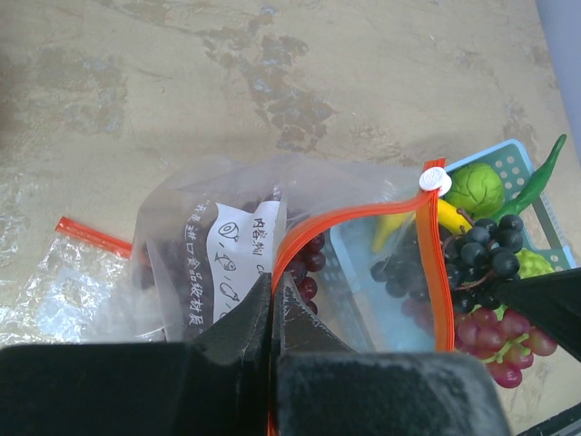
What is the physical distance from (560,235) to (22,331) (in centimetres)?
55.3

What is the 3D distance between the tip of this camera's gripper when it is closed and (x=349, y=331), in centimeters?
22.0

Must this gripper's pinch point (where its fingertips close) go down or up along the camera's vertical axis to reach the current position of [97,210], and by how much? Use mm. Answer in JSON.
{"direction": "up", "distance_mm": 34}

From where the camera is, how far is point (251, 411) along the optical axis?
60 mm

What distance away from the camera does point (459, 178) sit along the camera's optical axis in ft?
1.38

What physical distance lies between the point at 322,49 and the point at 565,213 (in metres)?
0.47

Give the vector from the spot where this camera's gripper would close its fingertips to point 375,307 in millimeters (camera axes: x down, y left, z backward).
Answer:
(49, -77, -154)

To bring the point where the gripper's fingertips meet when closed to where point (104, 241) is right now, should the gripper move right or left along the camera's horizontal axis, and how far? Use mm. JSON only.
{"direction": "left", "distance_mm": 157}

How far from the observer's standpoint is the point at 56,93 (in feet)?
1.02

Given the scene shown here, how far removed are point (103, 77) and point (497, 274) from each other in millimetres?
393

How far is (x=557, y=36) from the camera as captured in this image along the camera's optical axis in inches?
25.93

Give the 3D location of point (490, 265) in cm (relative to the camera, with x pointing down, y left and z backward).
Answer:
(3.8, -16.5, -29.7)

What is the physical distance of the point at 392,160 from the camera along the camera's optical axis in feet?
1.46

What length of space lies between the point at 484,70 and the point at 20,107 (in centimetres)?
60.8

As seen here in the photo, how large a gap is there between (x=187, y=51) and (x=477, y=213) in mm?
372

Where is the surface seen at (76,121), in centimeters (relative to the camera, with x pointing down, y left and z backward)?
(-9.0, 19.7, -31.4)

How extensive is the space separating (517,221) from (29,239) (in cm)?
41.5

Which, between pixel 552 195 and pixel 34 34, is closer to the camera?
pixel 34 34

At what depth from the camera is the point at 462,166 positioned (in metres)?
0.43

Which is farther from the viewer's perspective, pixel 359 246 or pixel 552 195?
pixel 552 195

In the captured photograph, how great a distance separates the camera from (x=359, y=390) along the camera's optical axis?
3.0 centimetres

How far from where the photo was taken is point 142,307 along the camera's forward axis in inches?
12.04

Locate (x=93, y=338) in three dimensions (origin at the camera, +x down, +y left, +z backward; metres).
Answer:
(0.097, 0.167, -0.288)

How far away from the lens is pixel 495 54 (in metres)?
0.57

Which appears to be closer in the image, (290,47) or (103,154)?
(103,154)

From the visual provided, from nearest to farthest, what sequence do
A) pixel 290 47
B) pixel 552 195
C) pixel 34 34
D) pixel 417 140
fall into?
pixel 34 34, pixel 290 47, pixel 417 140, pixel 552 195

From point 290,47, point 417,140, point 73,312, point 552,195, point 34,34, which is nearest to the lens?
point 73,312
